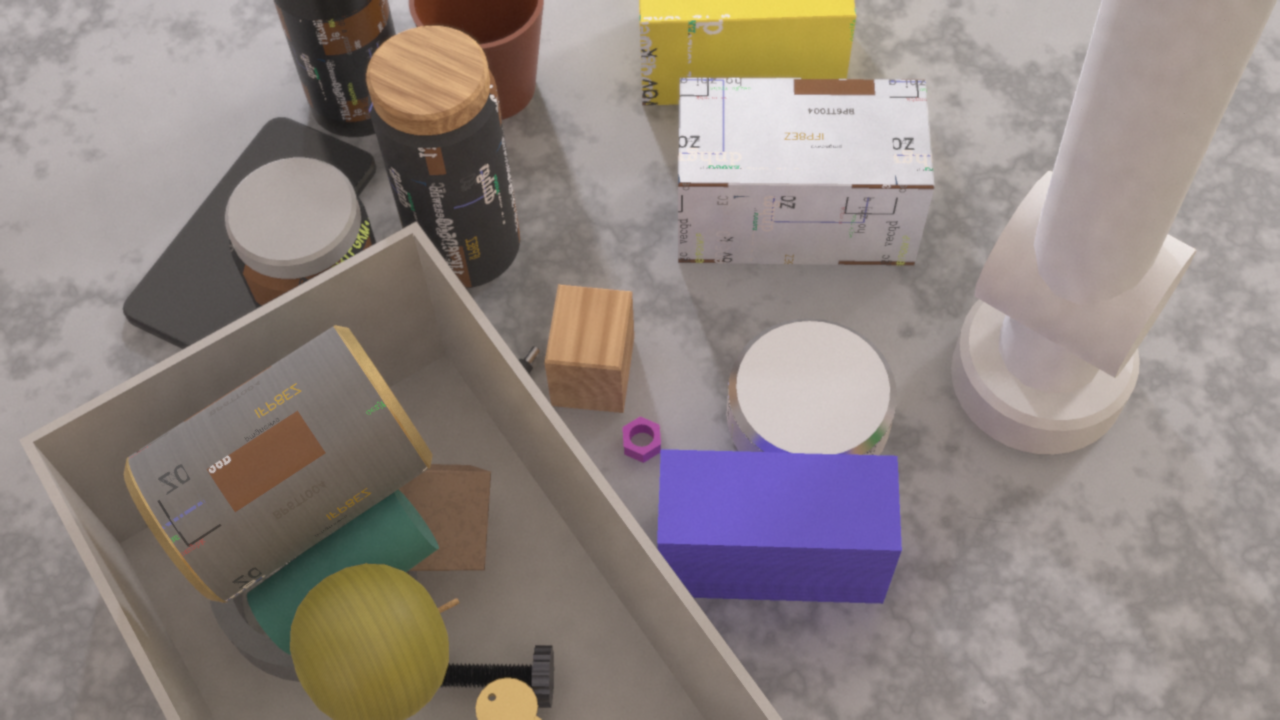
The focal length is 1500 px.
Straight-line distance, the bolt located at column 525, row 674 to the block located at column 780, row 524: 13.9 centimetres.
Depth-wise, of the bolt located at column 525, row 674 and the surface at column 165, row 687, the nearer is the surface at column 165, row 687.
Between the surface at column 1150, row 405 and the block located at column 780, row 524, the more distant from the lens is the surface at column 1150, row 405.
